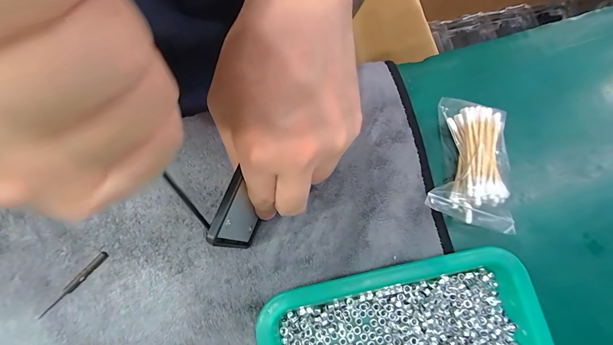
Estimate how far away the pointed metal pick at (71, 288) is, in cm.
22.3
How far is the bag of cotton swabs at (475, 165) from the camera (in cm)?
22.7
